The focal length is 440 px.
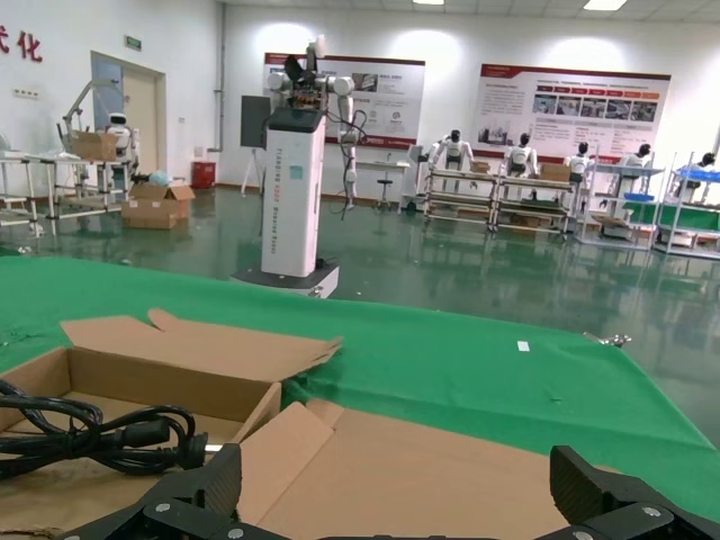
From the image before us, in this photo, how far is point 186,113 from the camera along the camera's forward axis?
6.579 m

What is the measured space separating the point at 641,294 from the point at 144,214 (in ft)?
16.384

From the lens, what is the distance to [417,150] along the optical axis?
638.3cm

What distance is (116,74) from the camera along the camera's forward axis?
548.8 cm

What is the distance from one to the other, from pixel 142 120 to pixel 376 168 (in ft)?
10.991

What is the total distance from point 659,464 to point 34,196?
5.483 metres

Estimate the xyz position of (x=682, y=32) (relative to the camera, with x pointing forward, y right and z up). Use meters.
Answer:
(5.636, 4.134, 3.111)

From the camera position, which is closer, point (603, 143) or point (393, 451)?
point (393, 451)

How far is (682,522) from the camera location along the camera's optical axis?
0.100 m

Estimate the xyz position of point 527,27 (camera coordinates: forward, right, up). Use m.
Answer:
(5.952, 2.245, 3.344)

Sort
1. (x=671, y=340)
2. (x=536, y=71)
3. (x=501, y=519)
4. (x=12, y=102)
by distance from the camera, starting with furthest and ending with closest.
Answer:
(x=536, y=71), (x=12, y=102), (x=671, y=340), (x=501, y=519)

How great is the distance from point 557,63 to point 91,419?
6976mm

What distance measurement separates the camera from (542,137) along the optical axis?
6238 millimetres

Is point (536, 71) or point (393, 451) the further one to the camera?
point (536, 71)

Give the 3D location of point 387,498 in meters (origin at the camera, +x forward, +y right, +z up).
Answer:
(0.350, 0.020, -0.181)

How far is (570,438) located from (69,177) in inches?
232.93

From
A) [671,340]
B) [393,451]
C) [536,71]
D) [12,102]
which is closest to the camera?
[393,451]

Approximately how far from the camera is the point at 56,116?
490.7cm

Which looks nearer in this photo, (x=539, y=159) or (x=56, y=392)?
(x=56, y=392)

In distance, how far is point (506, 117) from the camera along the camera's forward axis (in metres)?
6.268

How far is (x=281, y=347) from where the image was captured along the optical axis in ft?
2.013

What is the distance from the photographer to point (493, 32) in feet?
19.857

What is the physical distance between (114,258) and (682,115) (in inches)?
274.56
